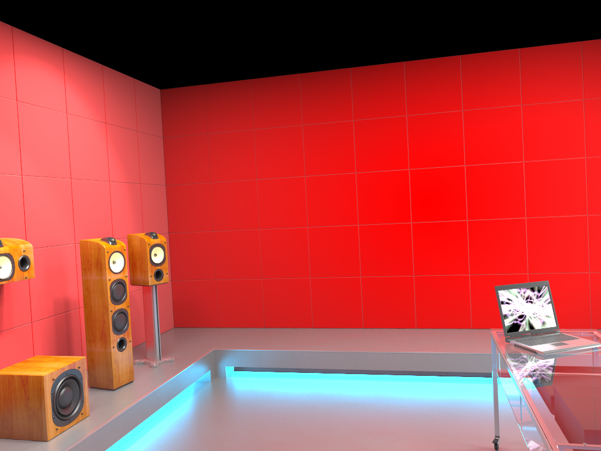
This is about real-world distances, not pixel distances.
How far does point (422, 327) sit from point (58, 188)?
335 cm

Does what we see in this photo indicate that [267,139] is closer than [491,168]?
No

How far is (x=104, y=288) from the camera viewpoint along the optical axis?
11.7 ft

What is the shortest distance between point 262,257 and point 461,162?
2106mm

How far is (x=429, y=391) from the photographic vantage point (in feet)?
13.0

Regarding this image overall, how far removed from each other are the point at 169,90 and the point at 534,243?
152 inches

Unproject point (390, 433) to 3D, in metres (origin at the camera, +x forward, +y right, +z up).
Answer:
(3.26, 0.56, -1.30)

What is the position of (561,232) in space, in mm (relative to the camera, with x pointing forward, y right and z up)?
(4576, 2299, -59)

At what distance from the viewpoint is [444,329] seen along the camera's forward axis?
484cm

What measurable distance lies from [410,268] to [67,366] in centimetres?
308

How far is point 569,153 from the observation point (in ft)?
14.9

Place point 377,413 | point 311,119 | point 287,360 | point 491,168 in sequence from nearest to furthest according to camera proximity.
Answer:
1. point 377,413
2. point 287,360
3. point 491,168
4. point 311,119

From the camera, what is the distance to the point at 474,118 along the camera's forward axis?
4706 mm

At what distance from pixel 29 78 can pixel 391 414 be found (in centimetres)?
341

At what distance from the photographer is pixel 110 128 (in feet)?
14.8

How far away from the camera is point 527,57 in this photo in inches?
180

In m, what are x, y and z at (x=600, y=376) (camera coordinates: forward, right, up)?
(2.10, 1.21, -0.61)

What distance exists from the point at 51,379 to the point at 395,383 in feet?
8.31

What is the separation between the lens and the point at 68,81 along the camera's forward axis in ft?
13.2

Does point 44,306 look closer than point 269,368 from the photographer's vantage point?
Yes

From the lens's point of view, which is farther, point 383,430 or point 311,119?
point 311,119

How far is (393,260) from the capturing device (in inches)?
194

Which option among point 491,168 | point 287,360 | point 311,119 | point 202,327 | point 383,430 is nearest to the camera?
point 383,430
